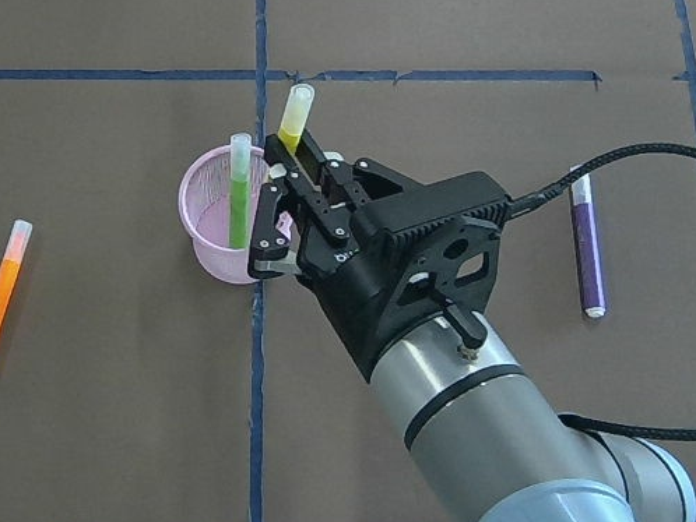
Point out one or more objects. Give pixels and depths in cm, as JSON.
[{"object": "orange highlighter pen", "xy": [21, 229], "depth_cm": 83.5}]
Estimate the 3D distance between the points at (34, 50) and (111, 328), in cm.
27.4
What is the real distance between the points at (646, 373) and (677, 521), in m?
0.268
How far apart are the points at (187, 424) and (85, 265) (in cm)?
16.1
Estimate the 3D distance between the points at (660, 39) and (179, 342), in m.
0.525
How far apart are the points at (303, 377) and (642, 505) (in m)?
0.333
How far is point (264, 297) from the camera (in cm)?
82.4
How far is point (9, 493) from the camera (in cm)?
76.5
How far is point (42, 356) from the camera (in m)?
0.807
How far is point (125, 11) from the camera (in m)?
0.923
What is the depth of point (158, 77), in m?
0.895
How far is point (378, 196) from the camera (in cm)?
63.5
